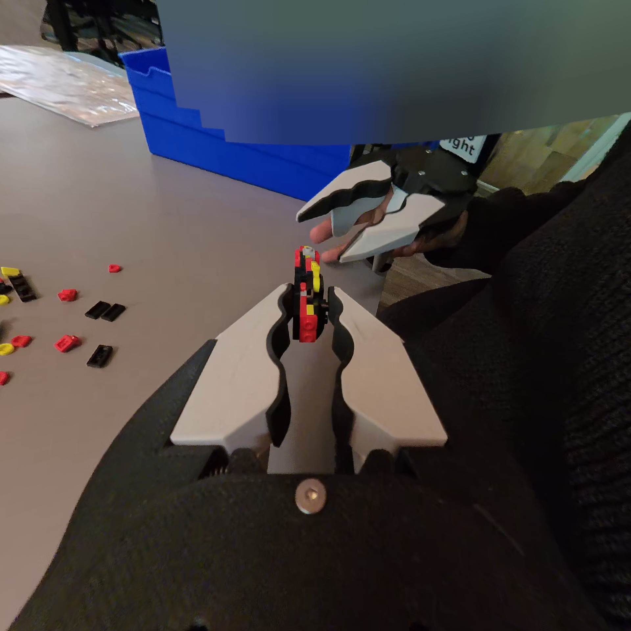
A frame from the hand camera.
- How far does the camera sit from the point at (40,274)?
- 8.5 in
- Find the real distance, not the image one, between the point at (40,274) and the point at (355,383).
- 10.9 in
- what depth is the point at (475,265) at
- 12.4 in
- Which lies at the greater depth: the point at (116,264) or the point at (355,383)?
- the point at (116,264)
- The point at (269,255) or the point at (602,500), farther from camera?
- the point at (269,255)
- If I'm looking through this camera, how far away is the point at (366,372)?
- 3.2 in
- What's the straight distance from the point at (602,500) over to the point at (475,265)?
- 10.7 in
- Quick check: how far is the point at (366,372) from the point at (116,264)?
- 10.3 in
